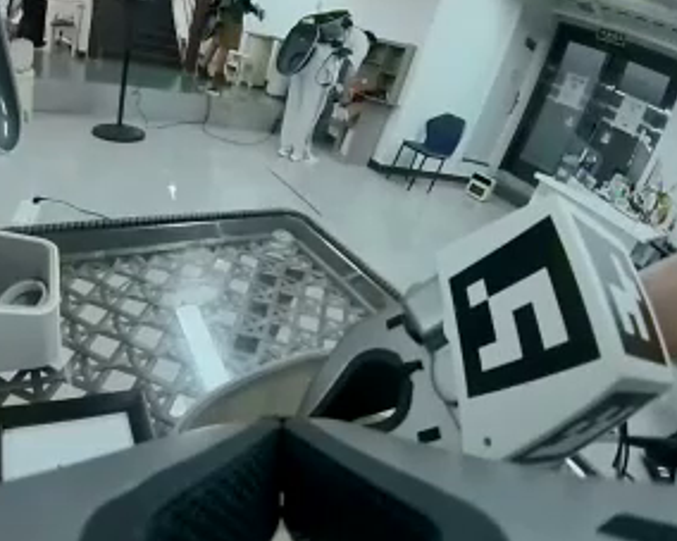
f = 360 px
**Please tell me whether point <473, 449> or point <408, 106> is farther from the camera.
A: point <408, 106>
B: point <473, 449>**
A

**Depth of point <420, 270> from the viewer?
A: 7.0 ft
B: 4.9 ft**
A

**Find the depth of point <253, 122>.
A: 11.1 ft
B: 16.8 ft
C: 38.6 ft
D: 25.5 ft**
A

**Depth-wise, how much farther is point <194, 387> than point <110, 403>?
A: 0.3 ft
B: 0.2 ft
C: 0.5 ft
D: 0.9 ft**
B

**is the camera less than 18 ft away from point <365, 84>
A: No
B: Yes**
B

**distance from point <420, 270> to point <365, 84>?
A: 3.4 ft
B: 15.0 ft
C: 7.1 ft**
C

